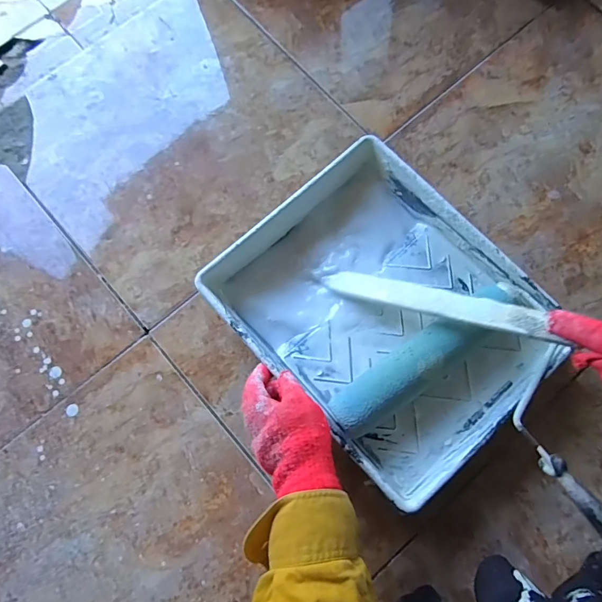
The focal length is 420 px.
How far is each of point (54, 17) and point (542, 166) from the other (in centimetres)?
78.5

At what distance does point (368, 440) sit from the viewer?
454 millimetres

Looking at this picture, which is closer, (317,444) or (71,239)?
(317,444)

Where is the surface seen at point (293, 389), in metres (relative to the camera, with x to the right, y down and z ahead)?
(-0.005, 0.092, 0.421)

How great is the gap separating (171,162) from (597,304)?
0.60 m

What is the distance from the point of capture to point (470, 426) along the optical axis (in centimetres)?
44.6

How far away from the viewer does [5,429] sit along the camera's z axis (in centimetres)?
53.7

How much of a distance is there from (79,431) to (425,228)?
49.5cm

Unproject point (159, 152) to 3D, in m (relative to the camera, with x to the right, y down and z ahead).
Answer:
(-0.191, -0.200, 0.641)

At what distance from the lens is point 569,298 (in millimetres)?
518

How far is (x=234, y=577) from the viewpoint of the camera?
1.501 feet

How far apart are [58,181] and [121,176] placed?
0.282 ft

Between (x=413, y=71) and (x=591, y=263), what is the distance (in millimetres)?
372

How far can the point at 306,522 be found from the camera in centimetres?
32.9

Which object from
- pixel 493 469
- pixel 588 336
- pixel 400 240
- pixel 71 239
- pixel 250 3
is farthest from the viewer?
pixel 250 3

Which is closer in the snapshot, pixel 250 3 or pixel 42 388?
pixel 42 388

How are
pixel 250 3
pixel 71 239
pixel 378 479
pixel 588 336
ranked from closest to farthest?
pixel 588 336, pixel 378 479, pixel 71 239, pixel 250 3

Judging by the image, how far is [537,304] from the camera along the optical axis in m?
0.46

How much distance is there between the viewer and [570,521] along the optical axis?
43.7 centimetres

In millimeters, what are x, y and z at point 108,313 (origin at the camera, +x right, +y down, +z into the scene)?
(-242, 22, 572)

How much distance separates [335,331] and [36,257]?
40.8cm

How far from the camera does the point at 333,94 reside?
64.5cm
